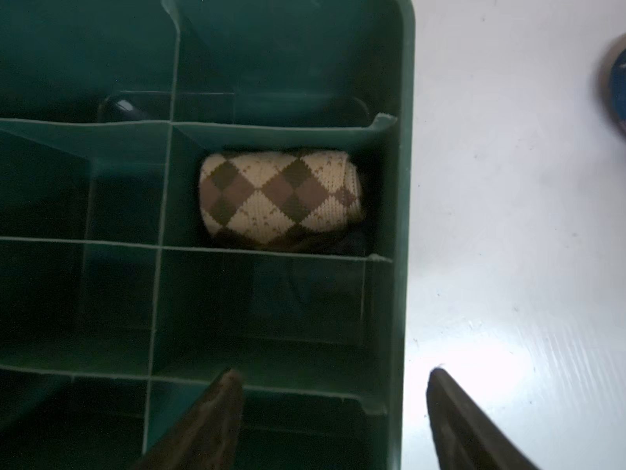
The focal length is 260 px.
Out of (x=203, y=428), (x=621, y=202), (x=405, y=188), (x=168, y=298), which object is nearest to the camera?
(x=203, y=428)

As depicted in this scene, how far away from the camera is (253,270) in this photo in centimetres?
20.0

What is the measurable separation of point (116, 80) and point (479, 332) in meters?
0.314

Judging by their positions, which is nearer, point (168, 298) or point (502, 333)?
point (168, 298)

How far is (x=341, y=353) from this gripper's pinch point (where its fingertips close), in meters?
0.082

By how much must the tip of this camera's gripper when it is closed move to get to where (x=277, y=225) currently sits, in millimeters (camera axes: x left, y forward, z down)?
(27, 53, -56)

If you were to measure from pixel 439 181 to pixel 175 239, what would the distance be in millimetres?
175

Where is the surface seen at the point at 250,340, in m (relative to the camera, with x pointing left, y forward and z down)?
(0.044, 0.192, 0.070)

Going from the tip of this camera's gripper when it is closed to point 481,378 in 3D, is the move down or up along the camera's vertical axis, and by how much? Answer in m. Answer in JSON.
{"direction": "down", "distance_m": 0.043}

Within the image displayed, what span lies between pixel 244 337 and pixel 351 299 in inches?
3.27

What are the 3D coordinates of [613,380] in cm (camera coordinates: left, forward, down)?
(-20.5, 16.0, 9.3)

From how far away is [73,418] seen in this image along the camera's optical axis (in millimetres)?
205

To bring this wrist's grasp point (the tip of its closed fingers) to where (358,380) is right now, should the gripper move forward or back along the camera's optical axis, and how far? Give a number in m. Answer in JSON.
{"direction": "forward", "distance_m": 0.040}

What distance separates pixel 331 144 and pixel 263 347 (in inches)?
5.10

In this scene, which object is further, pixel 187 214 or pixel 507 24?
pixel 507 24

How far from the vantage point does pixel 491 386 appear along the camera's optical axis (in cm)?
17.2

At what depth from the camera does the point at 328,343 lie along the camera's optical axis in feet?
0.618

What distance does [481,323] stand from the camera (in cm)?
17.4

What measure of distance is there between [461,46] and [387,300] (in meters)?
0.190

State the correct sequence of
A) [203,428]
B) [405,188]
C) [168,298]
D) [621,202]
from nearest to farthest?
[203,428]
[405,188]
[168,298]
[621,202]

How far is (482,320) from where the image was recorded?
0.572 feet

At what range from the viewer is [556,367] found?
6.53 inches

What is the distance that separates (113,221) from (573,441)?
14.33 inches

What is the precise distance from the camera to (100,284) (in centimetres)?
21.7

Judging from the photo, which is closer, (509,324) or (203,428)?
(203,428)

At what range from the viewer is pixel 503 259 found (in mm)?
175

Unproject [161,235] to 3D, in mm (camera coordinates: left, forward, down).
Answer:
(76, 140, 0)
